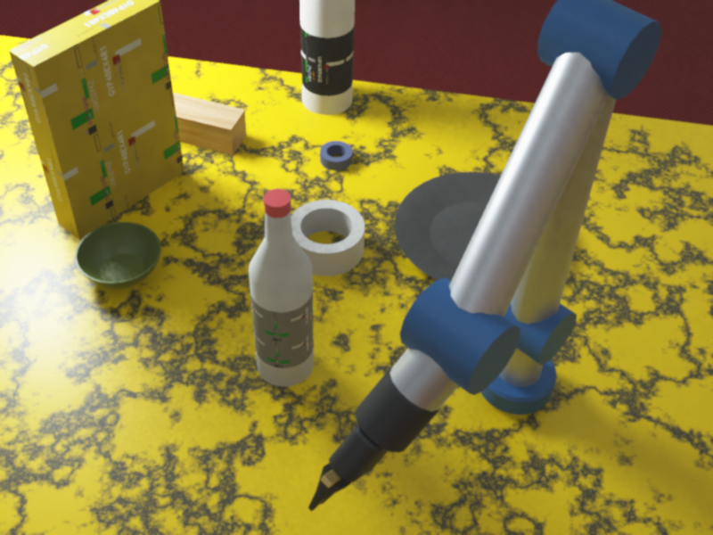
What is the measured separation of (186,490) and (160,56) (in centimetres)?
61.6

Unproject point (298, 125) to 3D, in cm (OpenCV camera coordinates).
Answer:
(-10.0, -24.3, 161.9)

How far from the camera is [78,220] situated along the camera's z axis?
1.397m

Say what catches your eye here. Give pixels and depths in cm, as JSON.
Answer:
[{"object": "block", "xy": [209, 124], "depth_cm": 153.1}, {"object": "box", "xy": [102, 111], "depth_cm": 132.4}, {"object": "bottle", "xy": [282, 299], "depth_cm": 111.9}]

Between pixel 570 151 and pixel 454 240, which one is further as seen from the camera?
pixel 454 240

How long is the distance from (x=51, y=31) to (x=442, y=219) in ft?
2.041

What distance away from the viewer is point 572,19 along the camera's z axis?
84.6 cm

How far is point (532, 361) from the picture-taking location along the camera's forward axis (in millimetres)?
1173

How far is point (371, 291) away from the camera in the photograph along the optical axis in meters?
1.364

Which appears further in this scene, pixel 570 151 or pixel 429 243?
pixel 429 243

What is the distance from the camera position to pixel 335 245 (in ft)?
4.454

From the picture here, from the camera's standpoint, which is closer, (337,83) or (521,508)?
(521,508)

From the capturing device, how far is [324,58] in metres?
1.556

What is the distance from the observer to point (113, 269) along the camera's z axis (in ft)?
4.512

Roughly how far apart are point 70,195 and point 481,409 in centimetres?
65.2

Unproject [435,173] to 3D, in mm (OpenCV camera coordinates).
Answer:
(128, -153, 1543)

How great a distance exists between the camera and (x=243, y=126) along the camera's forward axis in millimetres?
1573

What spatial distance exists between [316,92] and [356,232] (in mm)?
345
